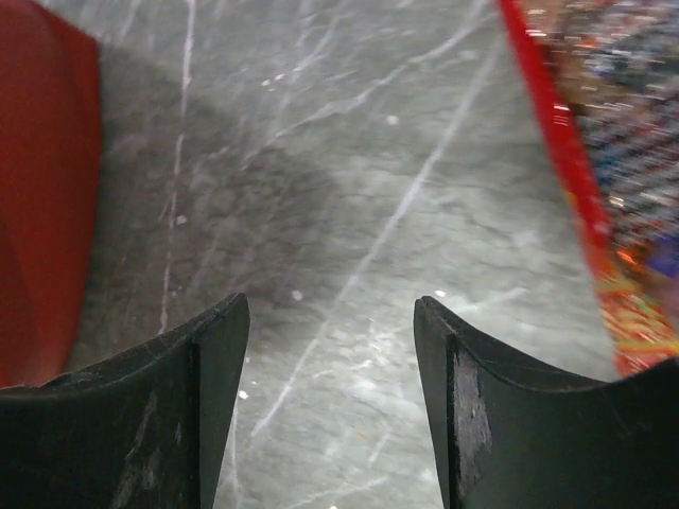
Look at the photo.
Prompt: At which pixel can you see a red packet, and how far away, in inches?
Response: <615, 159>, 6.7 inches

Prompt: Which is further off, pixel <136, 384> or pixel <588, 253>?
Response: pixel <588, 253>

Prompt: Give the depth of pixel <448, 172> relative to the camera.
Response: 9.5 inches

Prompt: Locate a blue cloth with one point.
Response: I can't find the blue cloth in this picture.

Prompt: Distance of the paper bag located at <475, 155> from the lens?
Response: I can't see the paper bag here.

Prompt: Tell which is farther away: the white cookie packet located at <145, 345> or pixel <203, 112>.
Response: I can't see the white cookie packet here.

